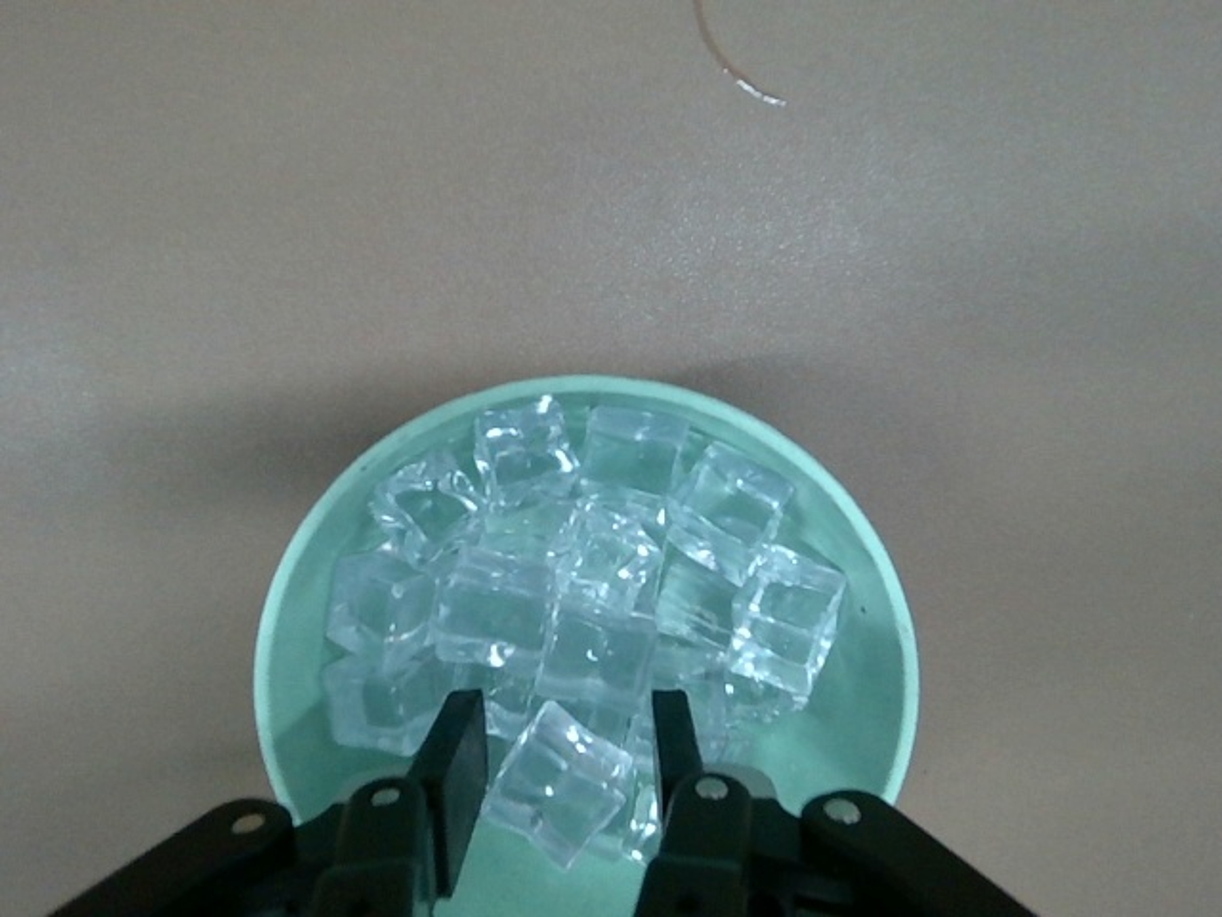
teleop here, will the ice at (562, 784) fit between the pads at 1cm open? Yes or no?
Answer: No
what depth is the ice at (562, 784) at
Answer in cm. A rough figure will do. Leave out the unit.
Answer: 17
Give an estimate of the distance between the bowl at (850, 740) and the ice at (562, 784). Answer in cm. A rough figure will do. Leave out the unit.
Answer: 6
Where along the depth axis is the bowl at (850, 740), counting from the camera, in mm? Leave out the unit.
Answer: 158
